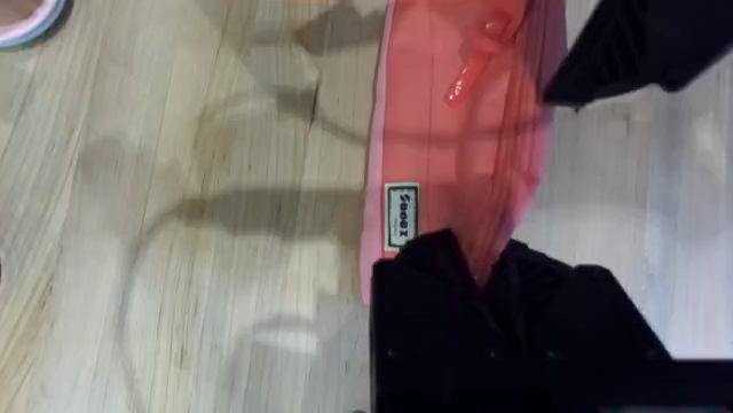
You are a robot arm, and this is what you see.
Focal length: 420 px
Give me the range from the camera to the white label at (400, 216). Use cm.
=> 22.0 cm
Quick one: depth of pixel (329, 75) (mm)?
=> 271 mm
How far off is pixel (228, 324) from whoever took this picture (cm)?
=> 25.3 cm
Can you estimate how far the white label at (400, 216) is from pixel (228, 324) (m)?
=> 0.125 m
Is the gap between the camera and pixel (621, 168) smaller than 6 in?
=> No
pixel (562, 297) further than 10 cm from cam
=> Yes
